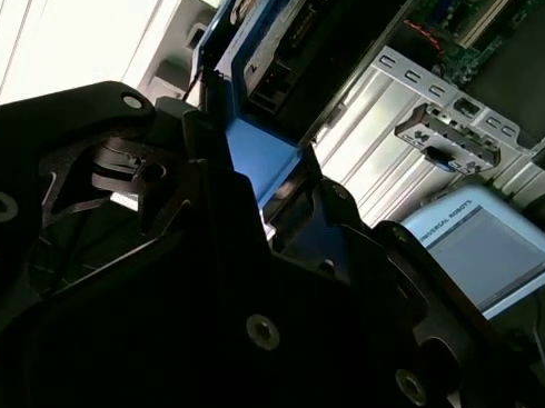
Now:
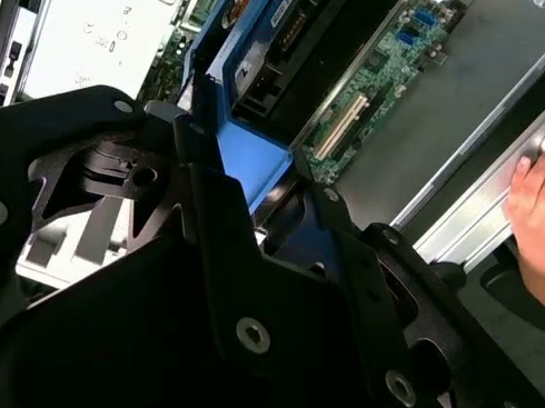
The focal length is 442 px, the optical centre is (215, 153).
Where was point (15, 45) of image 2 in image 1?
out of view
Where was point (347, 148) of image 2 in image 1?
[493, 38]
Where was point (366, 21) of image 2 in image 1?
moved
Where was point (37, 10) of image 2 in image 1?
out of view
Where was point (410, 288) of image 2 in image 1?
on the gripper
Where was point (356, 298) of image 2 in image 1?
on the gripper
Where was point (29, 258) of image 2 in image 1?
hidden
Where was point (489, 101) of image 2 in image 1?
out of view
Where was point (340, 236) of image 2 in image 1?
on the gripper
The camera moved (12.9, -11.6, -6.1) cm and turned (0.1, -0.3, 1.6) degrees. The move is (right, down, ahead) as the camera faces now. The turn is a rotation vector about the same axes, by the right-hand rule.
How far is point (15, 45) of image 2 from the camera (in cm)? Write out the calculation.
Match in image 1: out of view, so can't triangulate
Depth ≈ 29.1 cm
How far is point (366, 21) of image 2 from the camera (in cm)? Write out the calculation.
Match in image 1: it moved, so can't triangulate
Depth ≈ 11.8 cm
